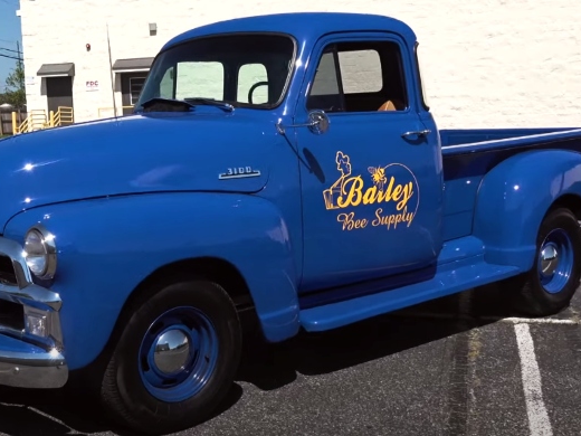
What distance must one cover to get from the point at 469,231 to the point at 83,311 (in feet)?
9.87

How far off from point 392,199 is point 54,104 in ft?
81.8

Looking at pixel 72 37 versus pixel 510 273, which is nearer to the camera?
pixel 510 273

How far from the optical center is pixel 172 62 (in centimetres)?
491

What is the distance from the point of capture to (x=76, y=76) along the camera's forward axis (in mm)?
26570

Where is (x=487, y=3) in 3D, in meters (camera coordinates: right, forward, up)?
(5.49, 22.21, 5.97)

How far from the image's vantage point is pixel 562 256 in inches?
229

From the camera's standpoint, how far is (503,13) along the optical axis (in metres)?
22.1

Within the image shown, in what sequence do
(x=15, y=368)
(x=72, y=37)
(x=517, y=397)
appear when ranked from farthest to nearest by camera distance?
(x=72, y=37) > (x=517, y=397) > (x=15, y=368)

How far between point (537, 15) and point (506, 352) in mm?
18852

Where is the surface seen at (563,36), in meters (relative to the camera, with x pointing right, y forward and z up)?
(7.38, 21.66, 4.91)

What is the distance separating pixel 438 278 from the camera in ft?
16.3

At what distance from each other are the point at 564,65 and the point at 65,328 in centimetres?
2093

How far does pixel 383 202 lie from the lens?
4.54 metres

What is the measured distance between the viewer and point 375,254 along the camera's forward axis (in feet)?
14.9

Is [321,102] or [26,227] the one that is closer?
[26,227]

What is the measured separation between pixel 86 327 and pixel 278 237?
3.56ft

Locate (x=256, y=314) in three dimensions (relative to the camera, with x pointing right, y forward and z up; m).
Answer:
(-0.17, 3.90, -0.48)

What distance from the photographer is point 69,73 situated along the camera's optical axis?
86.4 ft

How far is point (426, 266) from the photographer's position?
4.96 m

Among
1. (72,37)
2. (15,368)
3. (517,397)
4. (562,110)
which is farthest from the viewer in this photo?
(72,37)

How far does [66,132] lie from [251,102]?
1.06m
